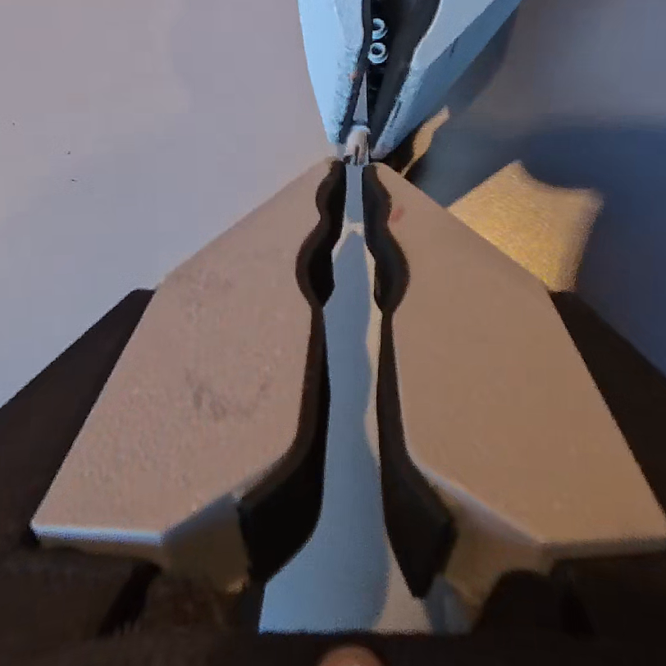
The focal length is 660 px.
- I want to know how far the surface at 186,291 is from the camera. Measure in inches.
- 3.8 in
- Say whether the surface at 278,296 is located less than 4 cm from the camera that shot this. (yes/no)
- no
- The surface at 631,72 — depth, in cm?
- 16.7 cm
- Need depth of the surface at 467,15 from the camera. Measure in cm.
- 12.2 cm
